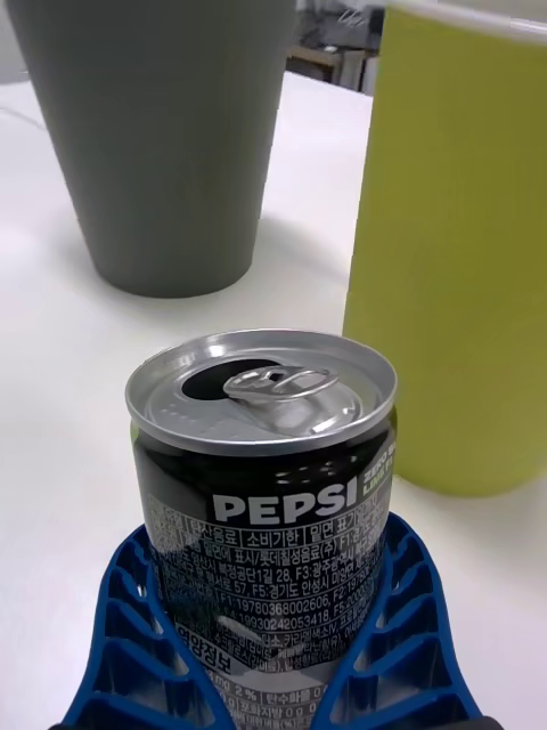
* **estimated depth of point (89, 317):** 36.8 centimetres
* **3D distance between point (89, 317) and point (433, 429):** 27.8 centimetres
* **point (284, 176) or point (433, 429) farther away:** Point (284, 176)
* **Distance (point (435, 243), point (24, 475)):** 25.0 centimetres
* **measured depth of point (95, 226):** 35.8 centimetres
